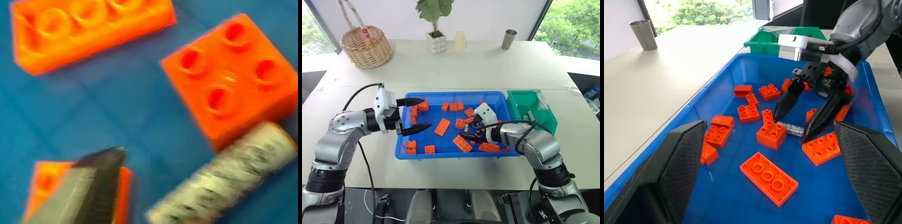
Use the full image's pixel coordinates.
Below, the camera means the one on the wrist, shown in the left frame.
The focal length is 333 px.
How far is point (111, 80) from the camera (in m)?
0.13
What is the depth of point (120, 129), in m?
0.12
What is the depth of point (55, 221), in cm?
6.3
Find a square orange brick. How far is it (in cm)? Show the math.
Location: (232, 78)
Endpoints: (190, 108), (279, 53)
Apparent size = √((279 − 190)² + (108 − 53)²) = 105 px
Physical size ≈ 3.3 cm
Depth = focal length × physical size / apparent size = 333 × 3.3 / 105 = 10.5 cm
